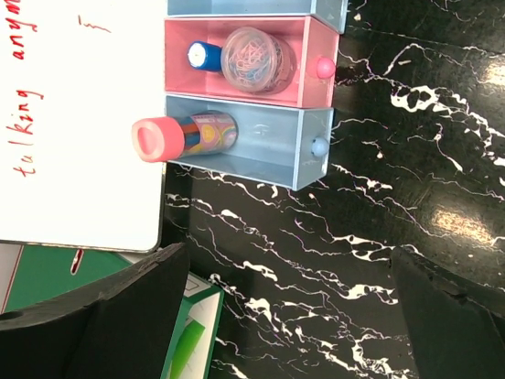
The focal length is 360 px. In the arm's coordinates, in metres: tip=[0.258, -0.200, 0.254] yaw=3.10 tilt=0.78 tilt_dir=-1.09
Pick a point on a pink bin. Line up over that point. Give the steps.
Pink bin: pixel (314, 42)
Where the gripper would land: (397, 180)
Offset right in the picture ≈ -0.067 m
Offset up in the picture ≈ 0.125 m
Picture right, in the arm's axes = (cos(yaw), sin(yaw)) = (cos(3.10), sin(3.10)) = (-0.999, 0.042)
Picture up, in the arm's axes = (-sin(yaw), cos(yaw)) = (-0.042, -0.999)
Move = offset right × picture right + offset up × picture up = -0.067 × (-0.999, 0.042) + 0.125 × (-0.042, -0.999) = (0.062, -0.128) m
Target = tip + move = (0.258, -0.200) + (0.062, -0.128) = (0.320, -0.328) m
Length of the move = √(0.062² + (-0.128)²) = 0.142 m
Already lined up (within 0.02 m)? 0.142 ≥ 0.02, so no
